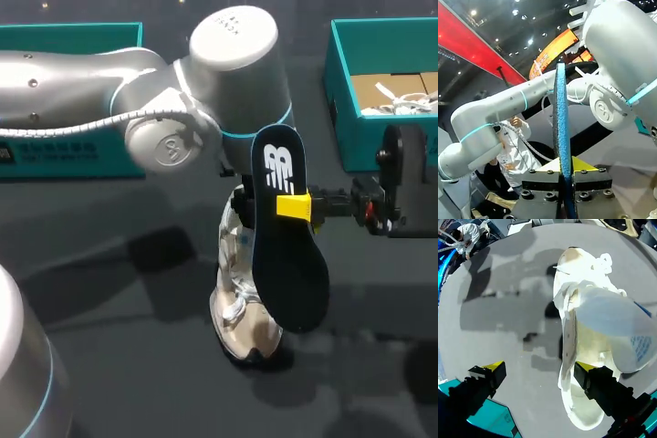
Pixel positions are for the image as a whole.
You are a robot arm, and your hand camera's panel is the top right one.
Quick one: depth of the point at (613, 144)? 73.6 centimetres
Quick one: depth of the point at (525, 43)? 601.4 centimetres
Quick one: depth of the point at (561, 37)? 631.8 centimetres
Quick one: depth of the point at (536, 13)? 465.7 centimetres
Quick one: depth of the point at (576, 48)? 648.2 centimetres
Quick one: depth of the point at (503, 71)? 676.1 centimetres
